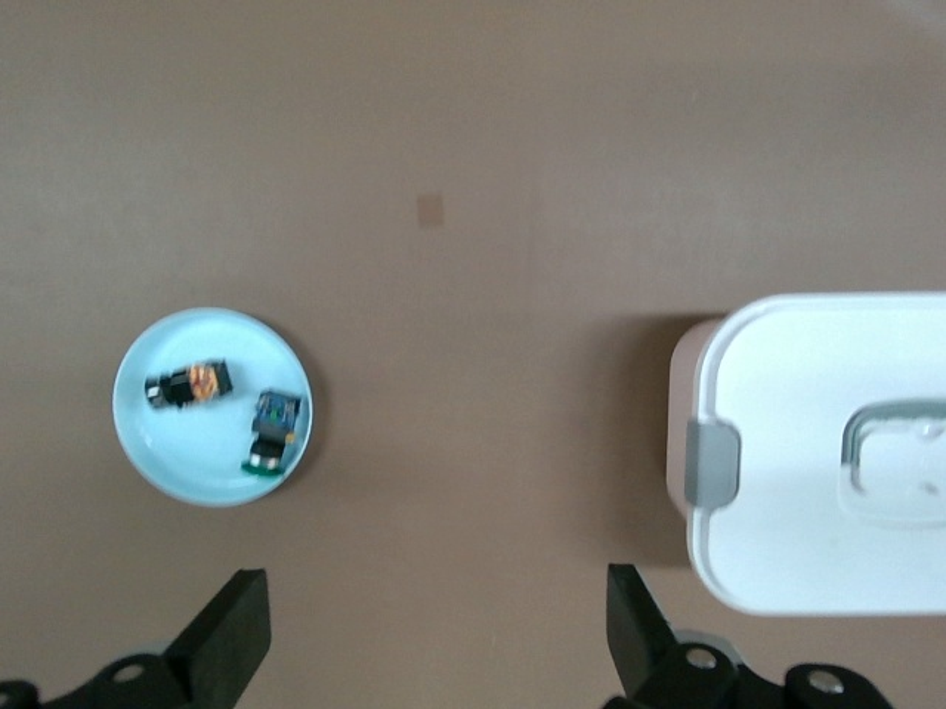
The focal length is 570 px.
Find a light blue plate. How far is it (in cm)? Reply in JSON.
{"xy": [188, 451], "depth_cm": 55.6}
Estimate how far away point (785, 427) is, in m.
0.412
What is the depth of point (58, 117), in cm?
51.9
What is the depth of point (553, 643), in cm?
58.8
